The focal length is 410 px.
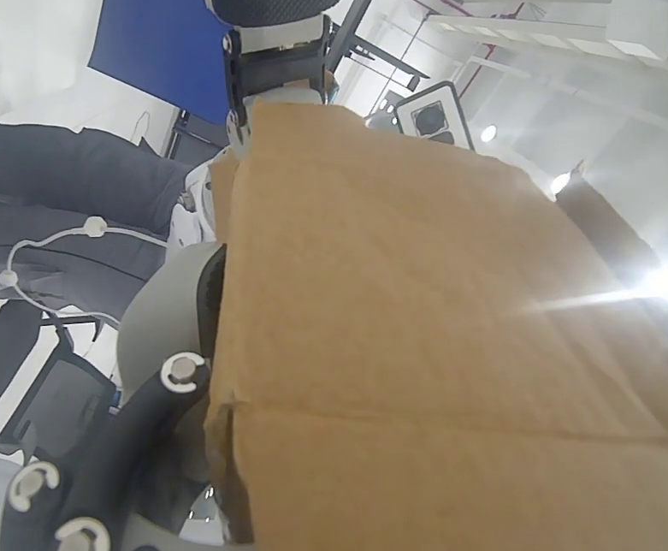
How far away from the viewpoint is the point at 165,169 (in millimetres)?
811

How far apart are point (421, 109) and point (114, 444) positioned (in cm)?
23.9

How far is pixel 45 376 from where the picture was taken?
145.2 cm

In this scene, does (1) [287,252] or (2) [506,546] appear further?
(1) [287,252]

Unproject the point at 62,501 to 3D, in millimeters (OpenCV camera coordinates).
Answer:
(-44, 38, 59)

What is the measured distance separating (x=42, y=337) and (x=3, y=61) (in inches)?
64.36

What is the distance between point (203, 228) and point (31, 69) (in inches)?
10.19

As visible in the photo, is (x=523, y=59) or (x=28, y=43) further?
(x=523, y=59)

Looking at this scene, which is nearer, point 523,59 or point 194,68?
point 194,68

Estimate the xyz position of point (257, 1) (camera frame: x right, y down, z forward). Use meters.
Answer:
(-0.028, -0.106, 0.156)

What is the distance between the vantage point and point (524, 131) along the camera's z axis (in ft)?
21.74

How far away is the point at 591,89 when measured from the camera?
6041mm

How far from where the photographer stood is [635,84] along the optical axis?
18.613 feet

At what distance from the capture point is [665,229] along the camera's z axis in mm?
4980

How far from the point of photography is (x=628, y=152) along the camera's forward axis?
5530 mm

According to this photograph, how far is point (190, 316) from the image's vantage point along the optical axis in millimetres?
97

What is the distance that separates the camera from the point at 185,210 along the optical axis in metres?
0.34

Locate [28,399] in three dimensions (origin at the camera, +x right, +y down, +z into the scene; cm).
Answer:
(-115.1, 48.1, 133.3)

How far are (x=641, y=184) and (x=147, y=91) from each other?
6.08 m

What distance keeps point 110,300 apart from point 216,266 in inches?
27.16

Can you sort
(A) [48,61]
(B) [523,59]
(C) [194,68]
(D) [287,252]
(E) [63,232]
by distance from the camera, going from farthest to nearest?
(B) [523,59], (E) [63,232], (C) [194,68], (A) [48,61], (D) [287,252]

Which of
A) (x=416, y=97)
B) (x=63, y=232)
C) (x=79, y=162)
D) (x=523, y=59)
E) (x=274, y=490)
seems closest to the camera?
(x=274, y=490)

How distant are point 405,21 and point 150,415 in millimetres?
7930
